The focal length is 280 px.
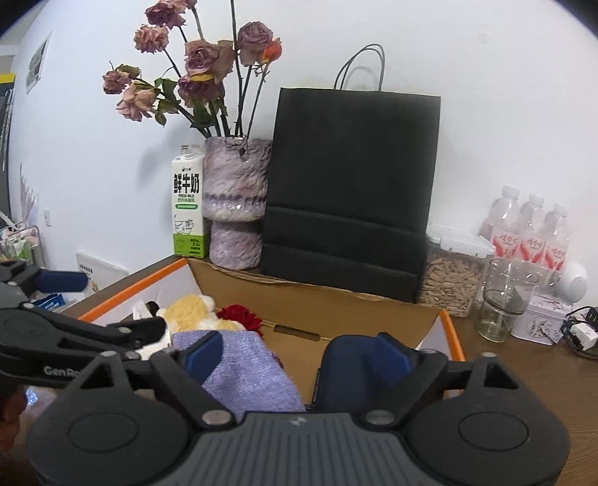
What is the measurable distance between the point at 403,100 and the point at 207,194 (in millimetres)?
361

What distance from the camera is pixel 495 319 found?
0.35 m

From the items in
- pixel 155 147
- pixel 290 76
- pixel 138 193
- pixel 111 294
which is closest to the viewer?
pixel 111 294

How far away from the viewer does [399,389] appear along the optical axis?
0.07m

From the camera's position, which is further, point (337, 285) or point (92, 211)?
point (92, 211)

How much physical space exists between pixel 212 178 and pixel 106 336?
0.39 meters

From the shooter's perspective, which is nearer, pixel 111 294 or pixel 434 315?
pixel 434 315

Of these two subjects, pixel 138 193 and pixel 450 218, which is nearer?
pixel 450 218

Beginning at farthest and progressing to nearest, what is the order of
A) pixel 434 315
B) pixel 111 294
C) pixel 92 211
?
pixel 92 211 > pixel 111 294 > pixel 434 315

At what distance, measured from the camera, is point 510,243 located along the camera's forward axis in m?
0.37

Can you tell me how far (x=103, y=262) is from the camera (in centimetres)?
87.6

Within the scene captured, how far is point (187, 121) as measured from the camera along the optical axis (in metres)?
0.57

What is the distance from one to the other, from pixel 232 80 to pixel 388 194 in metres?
0.39

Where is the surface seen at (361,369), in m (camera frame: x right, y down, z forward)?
(0.045, 0.072, 0.189)

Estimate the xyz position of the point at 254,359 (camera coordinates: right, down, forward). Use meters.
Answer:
(-0.039, 0.077, 0.231)

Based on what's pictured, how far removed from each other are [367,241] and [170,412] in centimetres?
39.0

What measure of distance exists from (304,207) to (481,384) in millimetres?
394

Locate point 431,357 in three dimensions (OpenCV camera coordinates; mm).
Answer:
(45, 30, 85)

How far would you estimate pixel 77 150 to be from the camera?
76.0 centimetres

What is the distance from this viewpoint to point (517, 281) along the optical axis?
0.35 meters

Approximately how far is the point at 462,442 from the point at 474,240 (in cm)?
43.7

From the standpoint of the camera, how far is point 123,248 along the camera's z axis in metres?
0.81

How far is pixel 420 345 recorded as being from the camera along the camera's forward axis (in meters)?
0.30
